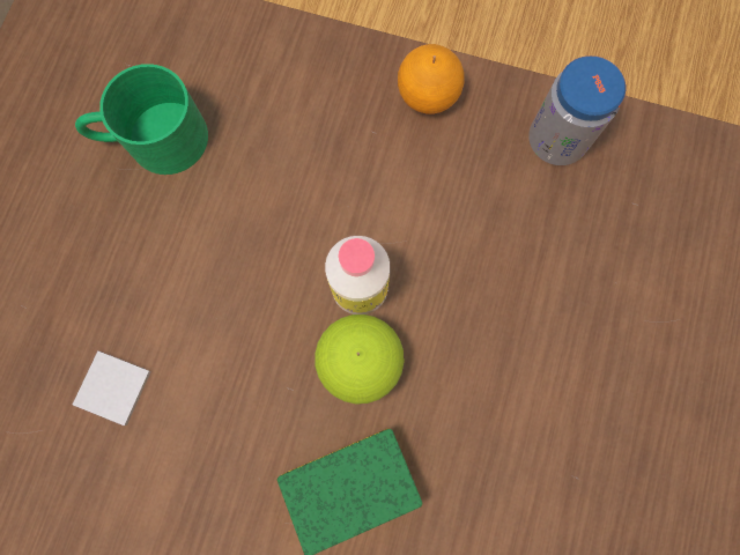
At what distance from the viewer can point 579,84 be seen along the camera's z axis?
564 millimetres

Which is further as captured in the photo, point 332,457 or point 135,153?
point 135,153

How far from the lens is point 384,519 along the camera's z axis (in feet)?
1.810

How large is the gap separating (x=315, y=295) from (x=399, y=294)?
0.086 m

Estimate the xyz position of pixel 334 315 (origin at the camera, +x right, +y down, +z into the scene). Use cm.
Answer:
(-3.6, 3.8, 63.4)

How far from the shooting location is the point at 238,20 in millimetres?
711

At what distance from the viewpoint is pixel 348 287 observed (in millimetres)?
540

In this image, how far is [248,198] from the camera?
26.11 inches

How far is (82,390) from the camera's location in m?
0.612

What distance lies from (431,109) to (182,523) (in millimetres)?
478

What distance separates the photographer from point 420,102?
0.641 m

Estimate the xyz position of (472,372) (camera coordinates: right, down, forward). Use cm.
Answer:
(10.2, 9.5, 62.0)

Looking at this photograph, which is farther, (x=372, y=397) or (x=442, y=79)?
(x=442, y=79)

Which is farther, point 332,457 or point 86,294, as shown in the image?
point 86,294

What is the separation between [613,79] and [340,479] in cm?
43.7

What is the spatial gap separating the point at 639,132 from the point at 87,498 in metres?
0.678

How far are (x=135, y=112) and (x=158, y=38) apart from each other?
101mm

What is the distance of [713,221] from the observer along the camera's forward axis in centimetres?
65.3

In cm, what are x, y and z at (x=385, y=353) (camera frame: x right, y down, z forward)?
(1.4, 6.7, 55.4)

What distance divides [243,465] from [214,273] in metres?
0.194

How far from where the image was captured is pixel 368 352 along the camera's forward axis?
54.9cm
